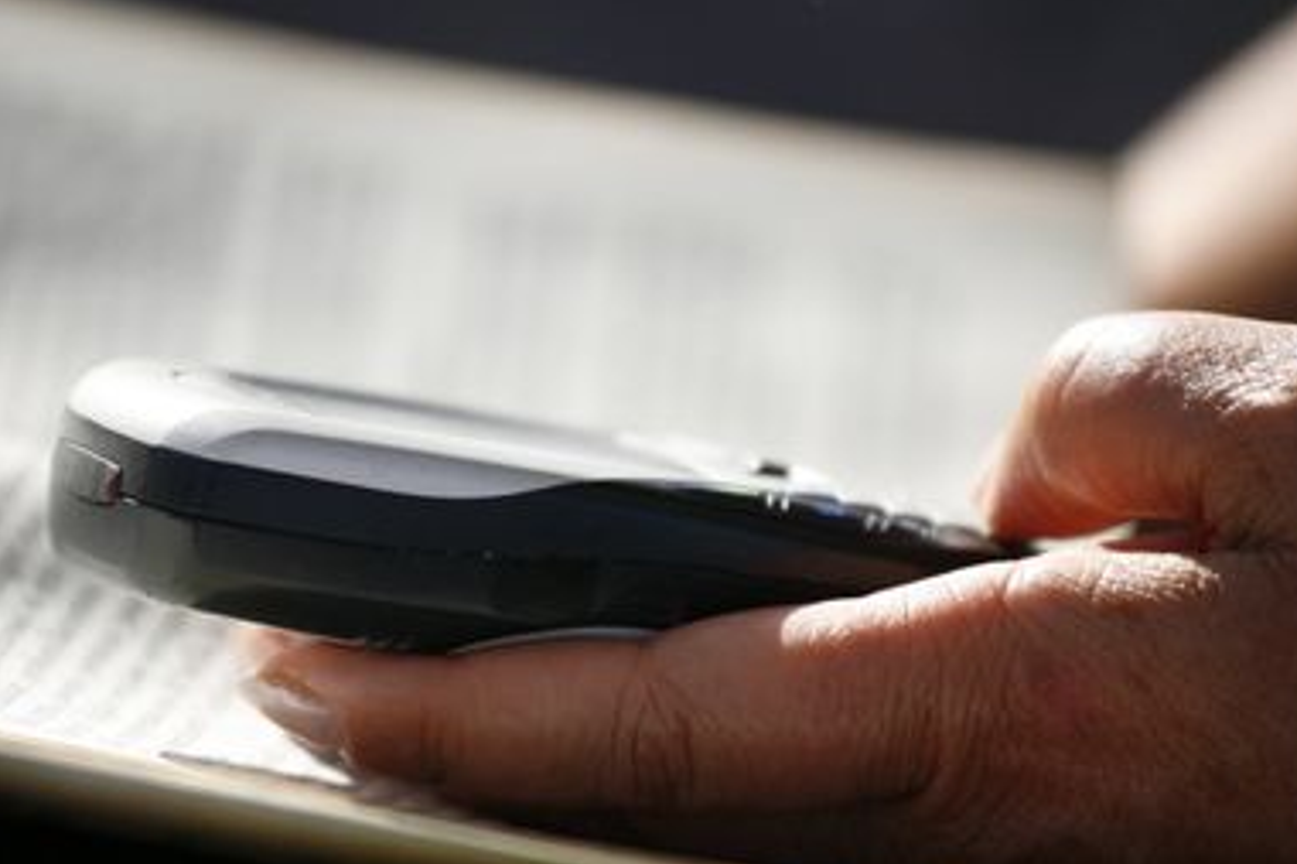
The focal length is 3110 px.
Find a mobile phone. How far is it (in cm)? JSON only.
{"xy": [445, 517], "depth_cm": 30.1}
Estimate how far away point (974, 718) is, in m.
0.303
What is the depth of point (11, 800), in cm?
26.6
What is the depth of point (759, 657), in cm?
30.2
